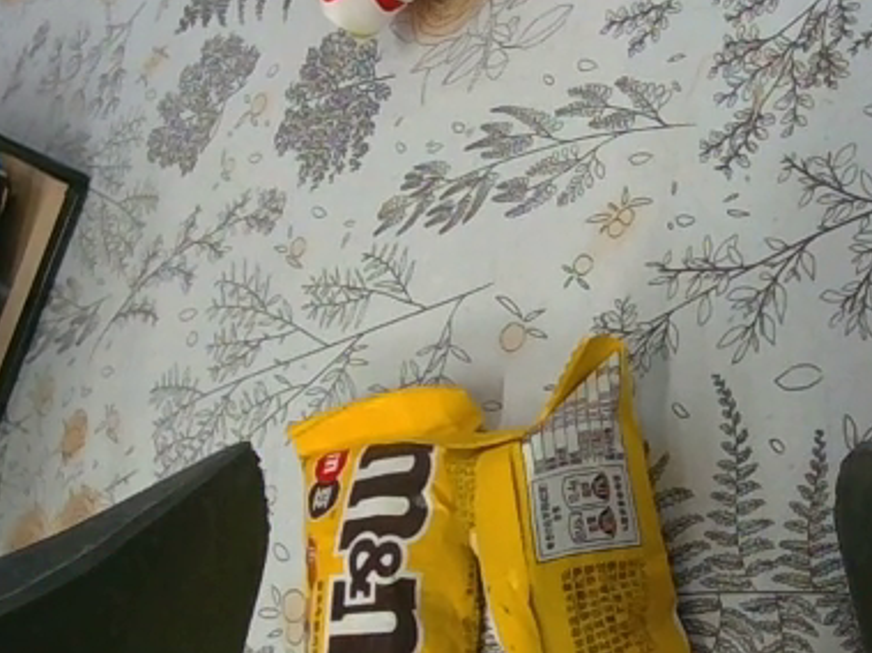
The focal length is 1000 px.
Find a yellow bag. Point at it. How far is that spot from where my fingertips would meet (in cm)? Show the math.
Where the fingertips would meet: pixel (549, 467), depth ~ 14.9 cm
Yellow bag: pixel (569, 527), depth ~ 20.4 cm
Forward = object depth - fingertip depth = 20.4 - 14.9 = 5.5 cm
Right of the fingertips ~ 0.4 cm
Down from the fingertips ~ 1.9 cm
Total distance = sqrt(forward**2 + right**2 + down**2) = sqrt(5.5**2 + 0.4**2 + 1.9**2) = 5.8 cm
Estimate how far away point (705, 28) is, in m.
0.249
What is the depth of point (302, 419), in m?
0.287
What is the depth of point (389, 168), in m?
0.314
